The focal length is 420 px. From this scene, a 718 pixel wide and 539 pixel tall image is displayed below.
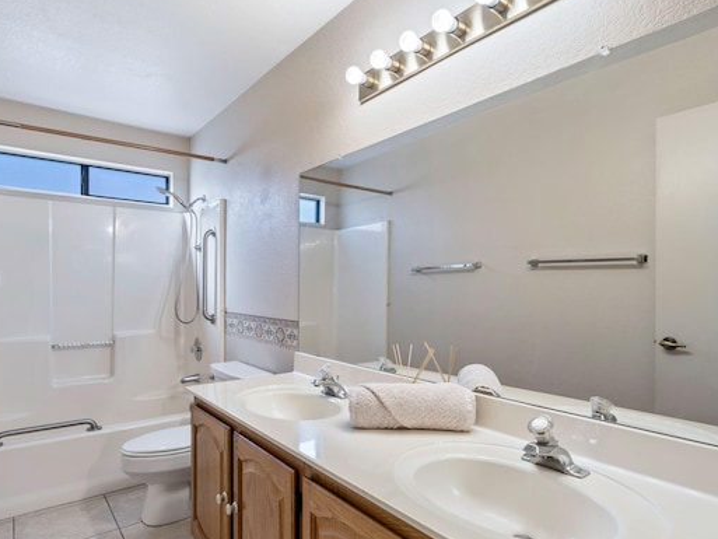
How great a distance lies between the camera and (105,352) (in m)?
3.12

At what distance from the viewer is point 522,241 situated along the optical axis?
1.24m

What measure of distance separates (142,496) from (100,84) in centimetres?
258

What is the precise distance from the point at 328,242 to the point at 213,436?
3.25 feet

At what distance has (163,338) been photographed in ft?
11.0

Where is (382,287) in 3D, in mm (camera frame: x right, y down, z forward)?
(99, 77, 1701)

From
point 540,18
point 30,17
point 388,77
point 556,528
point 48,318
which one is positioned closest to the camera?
point 556,528

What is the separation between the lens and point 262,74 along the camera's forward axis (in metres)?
2.58

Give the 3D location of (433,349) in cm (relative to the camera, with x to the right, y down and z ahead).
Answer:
(27, 29, 148)

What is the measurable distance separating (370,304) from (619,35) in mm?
1193

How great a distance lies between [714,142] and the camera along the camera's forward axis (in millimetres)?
897

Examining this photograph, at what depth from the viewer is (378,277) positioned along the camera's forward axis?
1.73m

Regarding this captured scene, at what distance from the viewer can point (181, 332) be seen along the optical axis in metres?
3.45

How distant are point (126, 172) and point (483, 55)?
3.23 m

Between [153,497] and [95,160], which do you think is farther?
[95,160]

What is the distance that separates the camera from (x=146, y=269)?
3.33 m

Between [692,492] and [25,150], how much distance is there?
403 cm

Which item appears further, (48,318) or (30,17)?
(48,318)

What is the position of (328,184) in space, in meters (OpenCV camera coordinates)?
(-0.15, -0.41, 2.02)

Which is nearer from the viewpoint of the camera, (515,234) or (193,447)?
(515,234)

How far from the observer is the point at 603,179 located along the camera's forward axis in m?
1.06

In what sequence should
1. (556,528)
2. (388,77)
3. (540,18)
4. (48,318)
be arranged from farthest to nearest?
(48,318) > (388,77) > (540,18) > (556,528)

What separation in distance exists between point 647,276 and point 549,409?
1.38 ft
